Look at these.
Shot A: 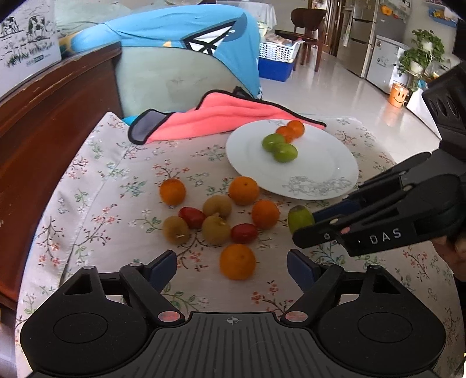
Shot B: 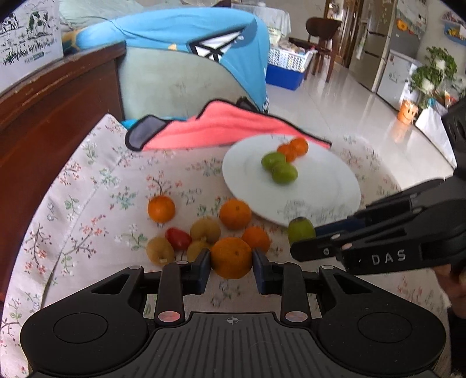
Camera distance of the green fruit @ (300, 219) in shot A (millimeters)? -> 191 mm.
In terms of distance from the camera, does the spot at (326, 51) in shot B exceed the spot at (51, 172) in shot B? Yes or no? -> Yes.
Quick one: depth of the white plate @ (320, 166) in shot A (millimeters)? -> 306 mm.
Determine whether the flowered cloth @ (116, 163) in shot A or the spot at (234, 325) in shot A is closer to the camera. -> The spot at (234, 325) in shot A.
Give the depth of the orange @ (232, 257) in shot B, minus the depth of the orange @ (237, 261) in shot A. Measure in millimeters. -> -45 mm.
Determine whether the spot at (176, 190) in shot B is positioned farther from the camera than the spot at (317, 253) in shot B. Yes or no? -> Yes.
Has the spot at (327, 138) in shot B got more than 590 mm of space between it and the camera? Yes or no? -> No.
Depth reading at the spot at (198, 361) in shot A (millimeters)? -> 41 mm.
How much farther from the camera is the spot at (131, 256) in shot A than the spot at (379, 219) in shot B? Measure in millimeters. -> 43 mm.
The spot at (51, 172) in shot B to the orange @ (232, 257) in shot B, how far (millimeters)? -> 273 mm.
